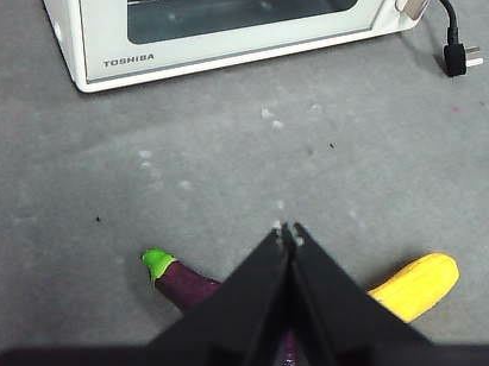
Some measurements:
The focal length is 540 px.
What's the straight-line gap from fingertip to the dark purple vegetable at (186, 286) in millimeters?
=> 271 mm
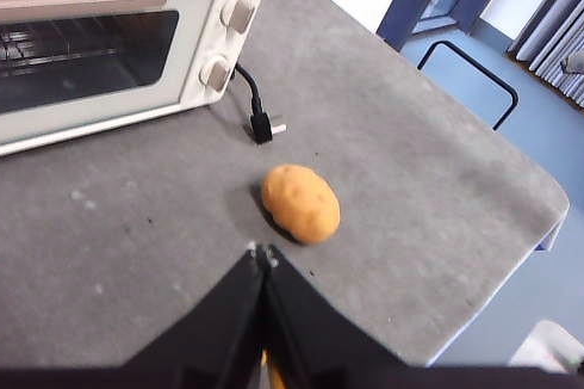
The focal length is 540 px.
What's the straight-line gap from fingertip to the tan potato in millimeters?
=> 406 mm
